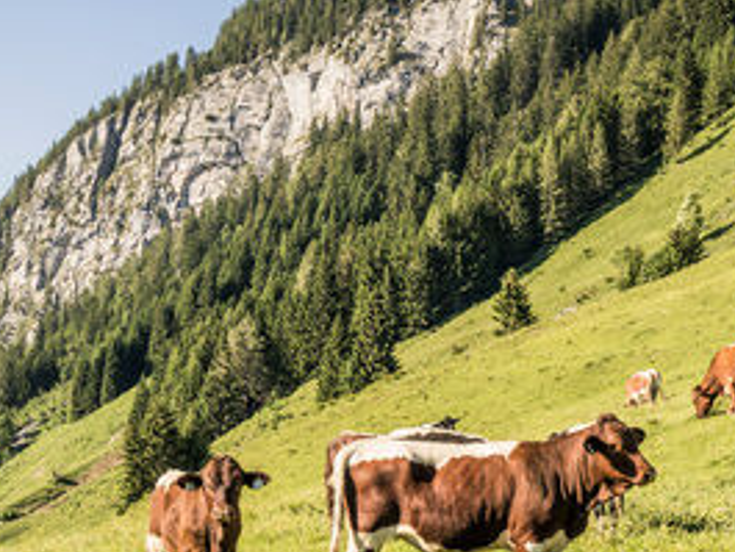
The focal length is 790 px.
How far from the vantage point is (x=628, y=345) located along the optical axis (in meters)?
47.4

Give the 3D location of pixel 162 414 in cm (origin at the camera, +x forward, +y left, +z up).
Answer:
(7401, 1864, -1328)

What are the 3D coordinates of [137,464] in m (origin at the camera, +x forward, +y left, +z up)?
(75.51, 21.52, -18.34)

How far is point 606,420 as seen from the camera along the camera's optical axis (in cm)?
1091

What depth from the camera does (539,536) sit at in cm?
1058

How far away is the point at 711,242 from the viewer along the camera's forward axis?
7069 centimetres

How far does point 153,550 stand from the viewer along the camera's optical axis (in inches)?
504

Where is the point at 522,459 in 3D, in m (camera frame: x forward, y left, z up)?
(11.06, -2.28, -2.69)

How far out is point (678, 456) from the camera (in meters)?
25.1

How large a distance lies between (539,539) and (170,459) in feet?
220

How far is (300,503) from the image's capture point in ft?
77.4

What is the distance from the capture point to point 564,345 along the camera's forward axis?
51977mm

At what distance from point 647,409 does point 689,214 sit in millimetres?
49315

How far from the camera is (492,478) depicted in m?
11.0
